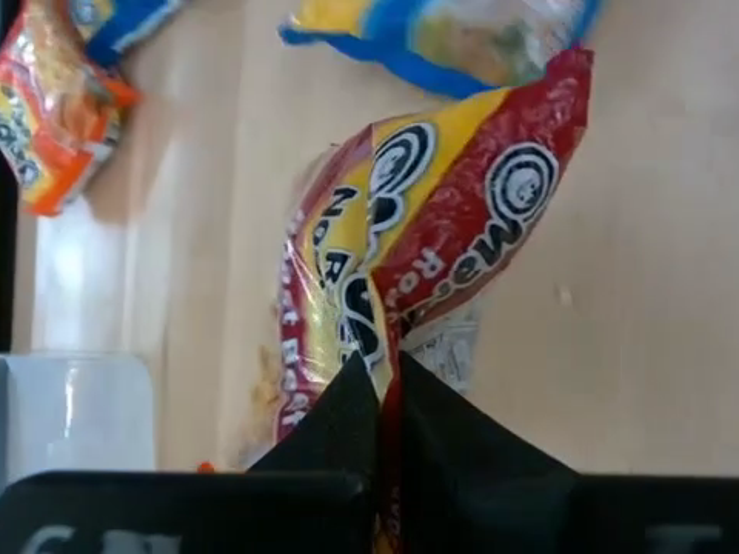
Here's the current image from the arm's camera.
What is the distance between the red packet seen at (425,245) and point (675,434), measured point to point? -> approximately 13.2 cm
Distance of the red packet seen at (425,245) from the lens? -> approximately 10.3 cm
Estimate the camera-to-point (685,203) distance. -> approximately 17.7 cm
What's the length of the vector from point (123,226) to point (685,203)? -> approximately 30.5 cm
